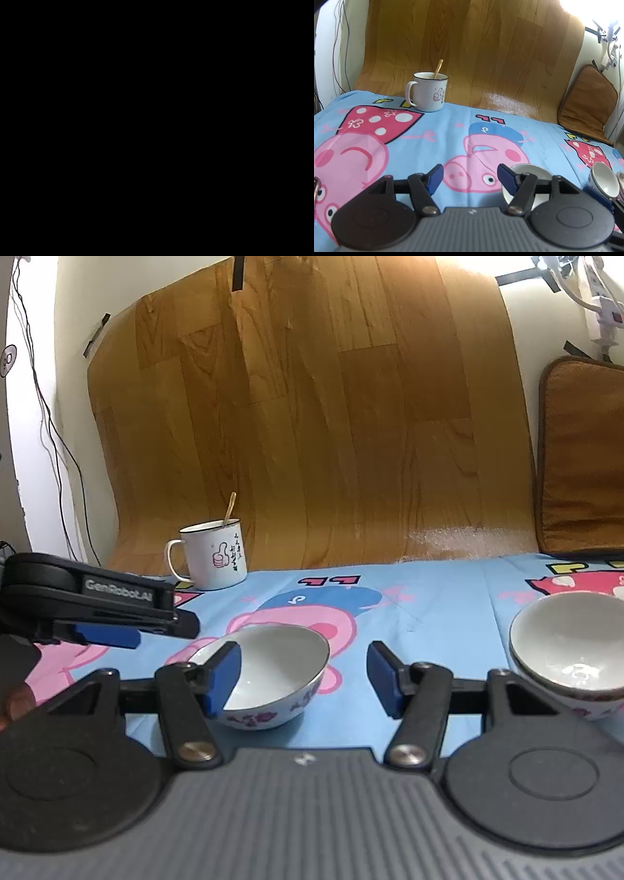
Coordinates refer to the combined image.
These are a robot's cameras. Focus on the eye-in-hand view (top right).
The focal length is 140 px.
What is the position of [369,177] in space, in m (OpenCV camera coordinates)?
(-0.144, 0.063, 0.158)

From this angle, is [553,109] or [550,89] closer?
[550,89]

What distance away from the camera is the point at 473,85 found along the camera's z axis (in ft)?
1.49

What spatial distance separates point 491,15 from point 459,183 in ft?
1.47

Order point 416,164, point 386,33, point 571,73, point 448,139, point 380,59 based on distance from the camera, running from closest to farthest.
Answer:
point 416,164 < point 448,139 < point 386,33 < point 380,59 < point 571,73

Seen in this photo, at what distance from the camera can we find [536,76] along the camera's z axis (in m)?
0.44

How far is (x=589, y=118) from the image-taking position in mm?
509

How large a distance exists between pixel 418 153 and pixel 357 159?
4.28 inches

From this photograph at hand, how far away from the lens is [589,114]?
1.636ft

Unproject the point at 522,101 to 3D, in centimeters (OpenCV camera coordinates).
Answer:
(17.6, -11.1, 48.4)

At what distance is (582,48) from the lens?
352 millimetres

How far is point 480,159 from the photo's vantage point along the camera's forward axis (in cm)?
24.4

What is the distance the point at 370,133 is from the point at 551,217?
29.7 cm

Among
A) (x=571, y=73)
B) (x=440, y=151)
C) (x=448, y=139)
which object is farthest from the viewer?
(x=571, y=73)

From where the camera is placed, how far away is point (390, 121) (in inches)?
10.93

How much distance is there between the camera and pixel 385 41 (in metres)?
0.34

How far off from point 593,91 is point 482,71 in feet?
1.58

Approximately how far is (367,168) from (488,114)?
1.074 feet

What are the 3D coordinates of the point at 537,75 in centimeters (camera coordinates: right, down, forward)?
(22.6, -19.8, 43.9)

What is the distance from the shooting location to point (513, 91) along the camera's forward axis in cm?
47.2

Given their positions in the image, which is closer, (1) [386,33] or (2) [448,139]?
(2) [448,139]

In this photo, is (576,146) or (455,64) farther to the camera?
(455,64)

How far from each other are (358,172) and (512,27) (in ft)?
1.69
